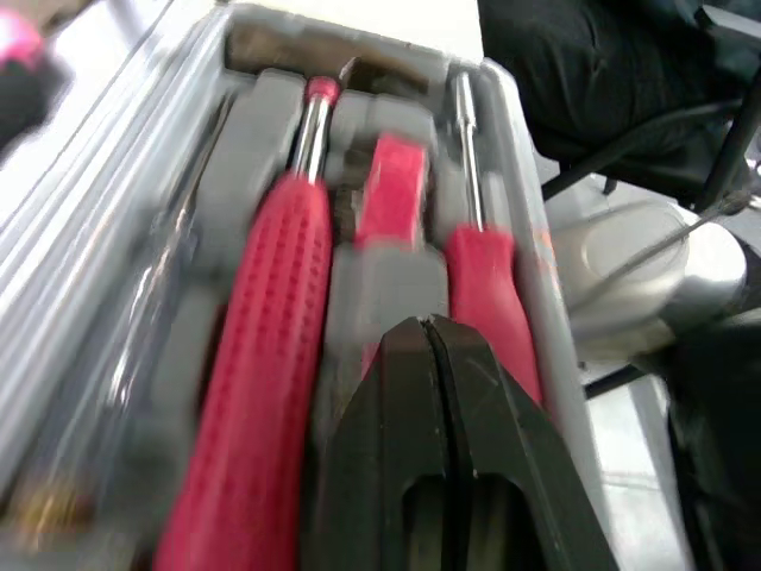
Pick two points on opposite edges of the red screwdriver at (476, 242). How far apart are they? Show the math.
Real size ≈ 1.9 cm
Opposite edges: (444, 249), (510, 236)
Size in pixels = sqrt((510 - 444)^2 + (249 - 236)^2) = 67 px
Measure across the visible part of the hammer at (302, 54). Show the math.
Real size ≈ 7.2 cm
Opposite edges: (227, 42), (423, 75)
Size in pixels = sqrt((423 - 227)^2 + (75 - 42)^2) = 199 px
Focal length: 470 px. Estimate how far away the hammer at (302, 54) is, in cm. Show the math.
Depth = focal length * real size / size in pixels = 470 * 7.2 / 199 = 17.0 cm
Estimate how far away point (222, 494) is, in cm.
8.0
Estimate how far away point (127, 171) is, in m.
0.116
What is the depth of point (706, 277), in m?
0.231
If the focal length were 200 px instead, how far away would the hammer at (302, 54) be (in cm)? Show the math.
Depth = focal length * real size / size in pixels = 200 * 7.2 / 199 = 7.2 cm
